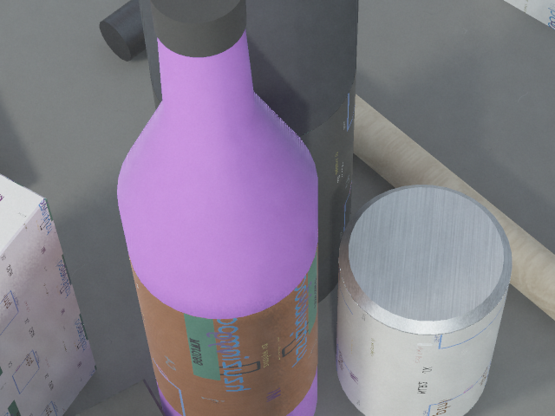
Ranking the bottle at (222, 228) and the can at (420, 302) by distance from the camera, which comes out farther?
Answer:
the can
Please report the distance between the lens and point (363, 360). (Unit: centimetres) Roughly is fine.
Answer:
65 centimeters
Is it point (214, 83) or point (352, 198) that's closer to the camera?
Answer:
point (214, 83)
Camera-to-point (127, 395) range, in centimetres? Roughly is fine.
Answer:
67 centimeters
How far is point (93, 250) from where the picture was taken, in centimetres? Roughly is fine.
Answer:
75 centimeters
